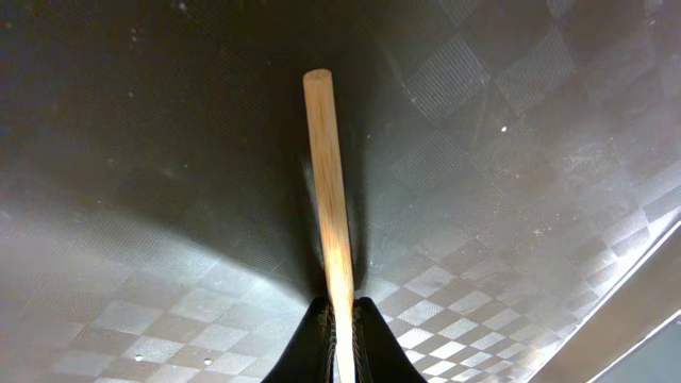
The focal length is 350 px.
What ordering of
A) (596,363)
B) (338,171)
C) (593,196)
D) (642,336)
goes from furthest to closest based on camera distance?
1. (596,363)
2. (642,336)
3. (593,196)
4. (338,171)

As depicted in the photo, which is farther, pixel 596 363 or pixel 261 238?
pixel 596 363

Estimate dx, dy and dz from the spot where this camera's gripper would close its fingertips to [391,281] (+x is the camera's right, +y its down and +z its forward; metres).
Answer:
(0.014, -0.009, 0.002)

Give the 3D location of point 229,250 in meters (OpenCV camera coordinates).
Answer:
(-0.025, 0.013, 0.075)

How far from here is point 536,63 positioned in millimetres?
61

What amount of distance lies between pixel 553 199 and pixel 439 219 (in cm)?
3.1

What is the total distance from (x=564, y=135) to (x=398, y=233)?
0.042 m

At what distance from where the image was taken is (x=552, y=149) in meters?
0.076

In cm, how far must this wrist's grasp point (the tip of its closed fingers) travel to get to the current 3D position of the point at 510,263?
5.3

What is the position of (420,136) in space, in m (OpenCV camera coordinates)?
(0.015, -0.011, 0.066)

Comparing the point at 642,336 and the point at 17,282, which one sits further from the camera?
the point at 642,336

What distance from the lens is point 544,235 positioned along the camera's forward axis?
3.86 inches

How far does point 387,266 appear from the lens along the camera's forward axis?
0.092 meters

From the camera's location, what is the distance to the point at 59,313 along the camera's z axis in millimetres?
77

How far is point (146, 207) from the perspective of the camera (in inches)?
2.49

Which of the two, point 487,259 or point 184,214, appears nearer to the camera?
point 184,214

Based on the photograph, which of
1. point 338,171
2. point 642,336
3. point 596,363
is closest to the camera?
point 338,171

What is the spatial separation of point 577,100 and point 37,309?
12.1 cm

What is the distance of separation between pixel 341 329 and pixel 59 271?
0.065 meters

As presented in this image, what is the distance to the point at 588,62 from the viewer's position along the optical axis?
0.063 metres

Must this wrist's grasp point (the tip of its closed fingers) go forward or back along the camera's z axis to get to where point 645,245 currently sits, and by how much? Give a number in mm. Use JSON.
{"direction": "forward", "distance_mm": 20}

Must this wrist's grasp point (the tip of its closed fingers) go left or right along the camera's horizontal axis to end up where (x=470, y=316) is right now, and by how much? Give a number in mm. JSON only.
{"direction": "right", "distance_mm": 46}

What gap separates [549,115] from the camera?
0.069 metres

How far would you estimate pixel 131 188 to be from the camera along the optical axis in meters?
0.060

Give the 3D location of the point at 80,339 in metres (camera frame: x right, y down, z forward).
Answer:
(-0.065, 0.037, 0.085)

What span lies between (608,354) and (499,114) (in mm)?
149
